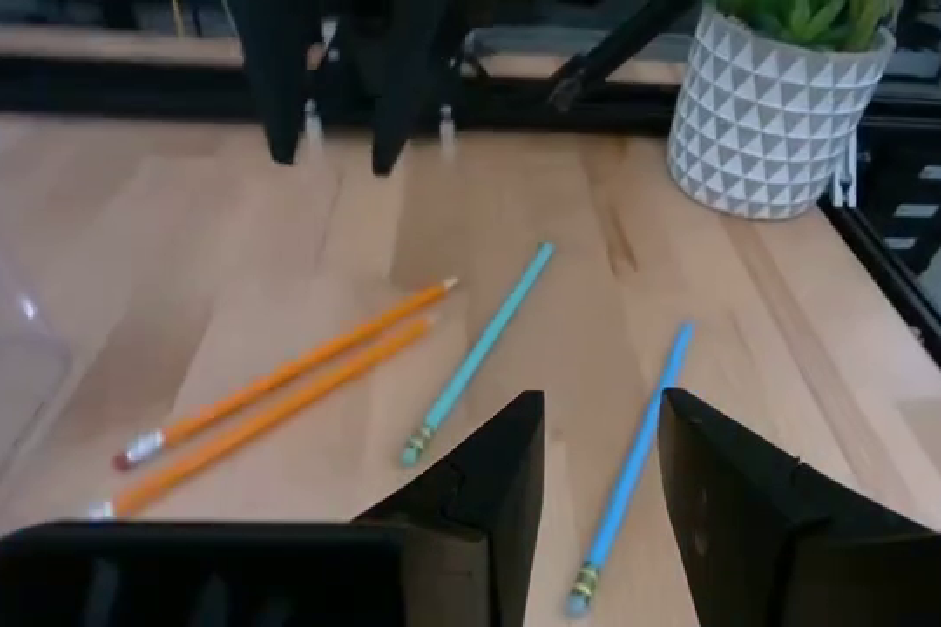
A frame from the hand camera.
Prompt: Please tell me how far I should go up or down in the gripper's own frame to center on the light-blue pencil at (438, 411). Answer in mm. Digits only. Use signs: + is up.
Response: -80

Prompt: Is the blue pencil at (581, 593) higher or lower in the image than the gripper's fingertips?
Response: lower

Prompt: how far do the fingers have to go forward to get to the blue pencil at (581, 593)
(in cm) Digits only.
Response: 7.3

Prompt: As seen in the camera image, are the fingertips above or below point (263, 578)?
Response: above

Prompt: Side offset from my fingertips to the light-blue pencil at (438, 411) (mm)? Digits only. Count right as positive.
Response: -67

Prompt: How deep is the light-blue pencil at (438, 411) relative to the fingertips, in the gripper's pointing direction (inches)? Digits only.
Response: 5.7

